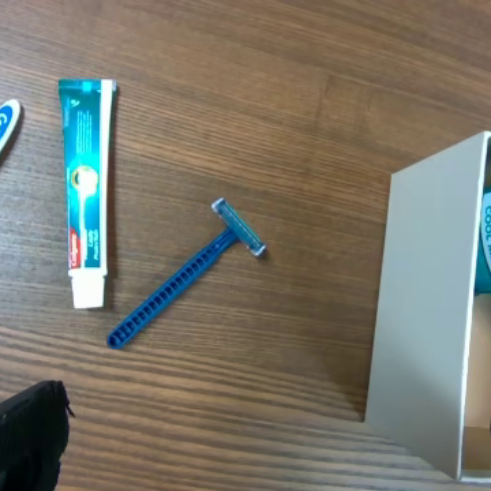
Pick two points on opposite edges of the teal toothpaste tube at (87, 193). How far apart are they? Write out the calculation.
Actual span ≈ 14.2 cm
Opposite edges: (87, 79), (87, 307)
Span in pixels = 307 - 79 = 228 px
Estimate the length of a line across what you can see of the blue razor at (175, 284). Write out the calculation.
Actual span ≈ 11.1 cm
Opposite edges: (108, 345), (243, 223)
Span in pixels = sqrt((243 - 108)^2 + (345 - 223)^2) = 182 px
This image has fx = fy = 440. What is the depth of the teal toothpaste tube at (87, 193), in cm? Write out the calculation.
Depth = focal length * actual span / span in pixels = 440 * 14.2 / 228 = 27.4 cm
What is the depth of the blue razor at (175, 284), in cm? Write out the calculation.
Depth = focal length * actual span / span in pixels = 440 * 11.1 / 182 = 26.8 cm
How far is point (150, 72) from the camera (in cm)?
29.5
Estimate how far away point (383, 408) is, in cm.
28.9
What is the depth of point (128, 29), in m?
0.294
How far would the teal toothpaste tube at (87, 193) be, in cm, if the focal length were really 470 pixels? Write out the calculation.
Depth = focal length * actual span / span in pixels = 470 * 14.2 / 228 = 29.3 cm
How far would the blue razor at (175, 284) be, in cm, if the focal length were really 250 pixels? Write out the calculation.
Depth = focal length * actual span / span in pixels = 250 * 11.1 / 182 = 15.2 cm
